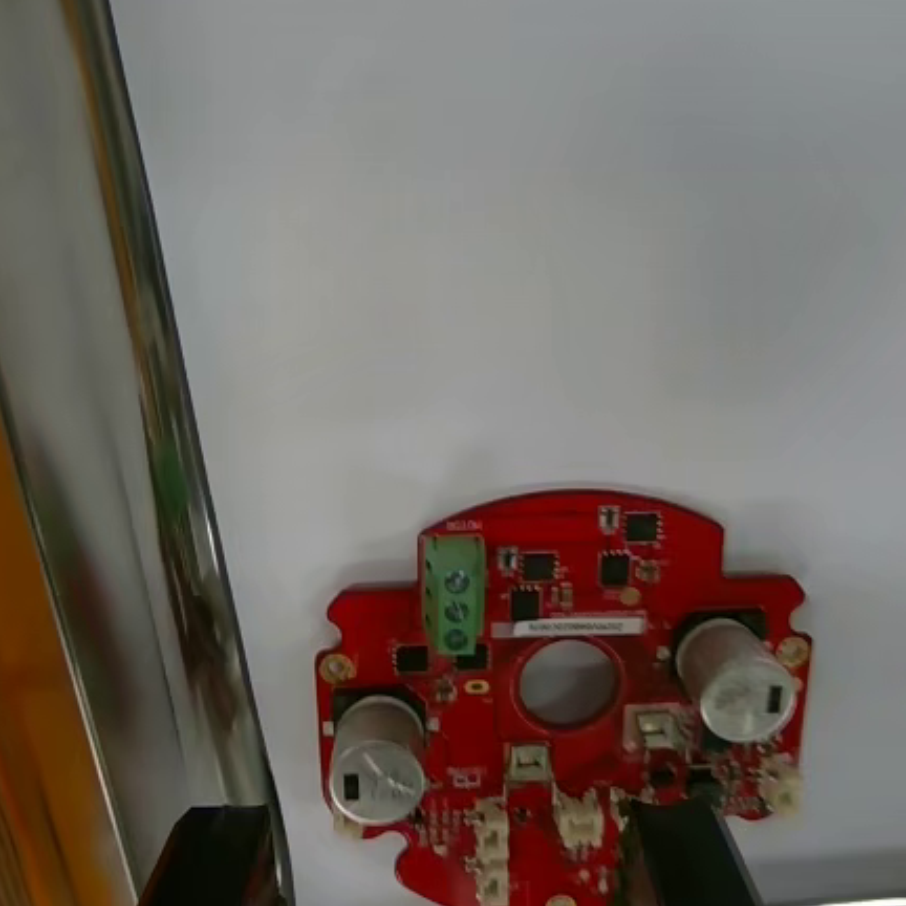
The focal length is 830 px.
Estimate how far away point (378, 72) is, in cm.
11.5
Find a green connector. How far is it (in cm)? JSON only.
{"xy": [454, 575], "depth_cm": 14.1}
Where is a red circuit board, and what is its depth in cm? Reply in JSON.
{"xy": [470, 724], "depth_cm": 15.1}
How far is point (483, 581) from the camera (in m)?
0.142
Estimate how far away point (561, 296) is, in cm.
12.9
